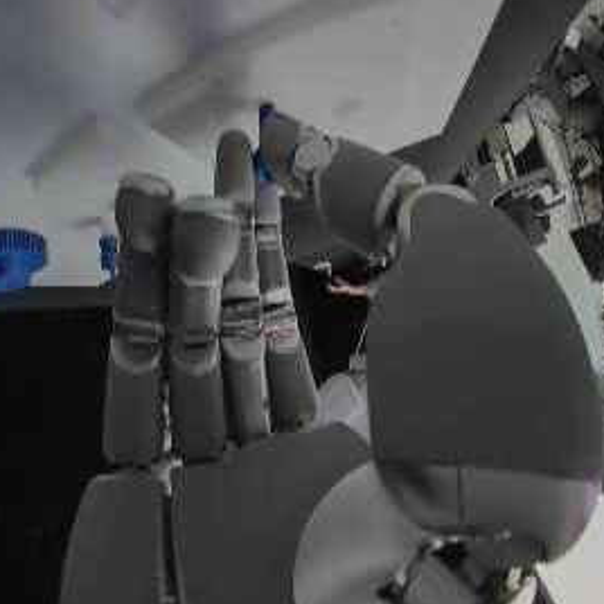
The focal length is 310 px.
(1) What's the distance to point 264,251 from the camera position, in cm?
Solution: 12cm
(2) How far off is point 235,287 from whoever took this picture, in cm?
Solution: 10cm
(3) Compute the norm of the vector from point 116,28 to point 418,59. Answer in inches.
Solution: 5in
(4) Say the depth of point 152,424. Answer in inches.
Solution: 3in
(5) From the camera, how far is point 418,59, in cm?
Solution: 12cm
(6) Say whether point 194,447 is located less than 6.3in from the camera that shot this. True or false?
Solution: true
